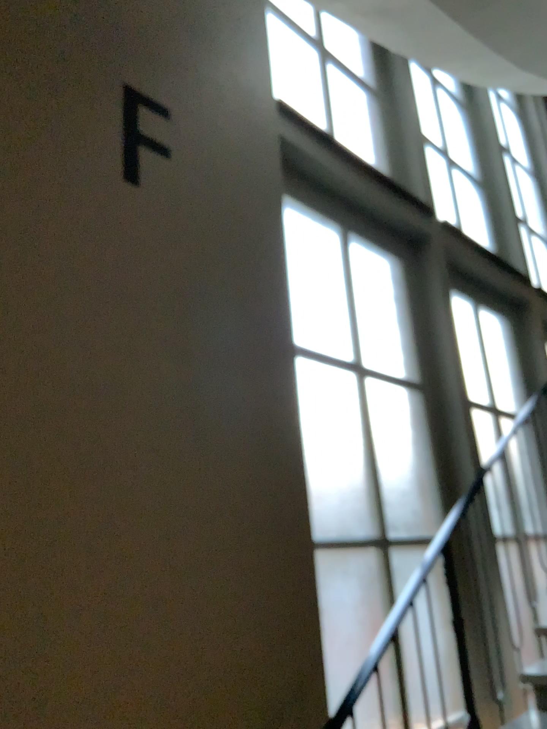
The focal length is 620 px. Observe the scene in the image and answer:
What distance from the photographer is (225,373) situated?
216 cm

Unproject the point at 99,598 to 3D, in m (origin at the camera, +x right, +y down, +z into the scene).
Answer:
(-0.44, 0.61, 1.58)

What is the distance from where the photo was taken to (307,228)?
131 inches

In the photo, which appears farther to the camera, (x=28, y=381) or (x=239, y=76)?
(x=239, y=76)

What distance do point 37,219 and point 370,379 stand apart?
86.9 inches

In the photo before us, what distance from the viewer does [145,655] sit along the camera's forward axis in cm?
164

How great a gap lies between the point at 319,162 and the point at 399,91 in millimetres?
1468

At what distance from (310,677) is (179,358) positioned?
3.75 ft

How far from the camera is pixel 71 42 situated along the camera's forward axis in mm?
2025

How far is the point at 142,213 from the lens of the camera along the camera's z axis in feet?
6.78

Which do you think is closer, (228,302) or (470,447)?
(228,302)

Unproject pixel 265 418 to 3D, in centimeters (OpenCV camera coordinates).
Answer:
(-3, 22, 225)

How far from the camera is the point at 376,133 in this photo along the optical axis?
14.4ft

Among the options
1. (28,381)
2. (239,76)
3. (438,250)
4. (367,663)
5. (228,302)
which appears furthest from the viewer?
(438,250)

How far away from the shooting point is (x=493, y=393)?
4484 mm

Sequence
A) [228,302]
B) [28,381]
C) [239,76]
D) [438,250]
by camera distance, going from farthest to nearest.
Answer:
1. [438,250]
2. [239,76]
3. [228,302]
4. [28,381]

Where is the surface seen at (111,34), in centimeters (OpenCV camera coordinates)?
(-56, -113, 217)

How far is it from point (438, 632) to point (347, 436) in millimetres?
990

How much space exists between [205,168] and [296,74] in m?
1.61

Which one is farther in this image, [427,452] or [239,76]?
[427,452]

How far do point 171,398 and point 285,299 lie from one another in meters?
0.79

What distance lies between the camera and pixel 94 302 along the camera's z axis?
6.00ft

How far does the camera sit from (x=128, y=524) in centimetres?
170
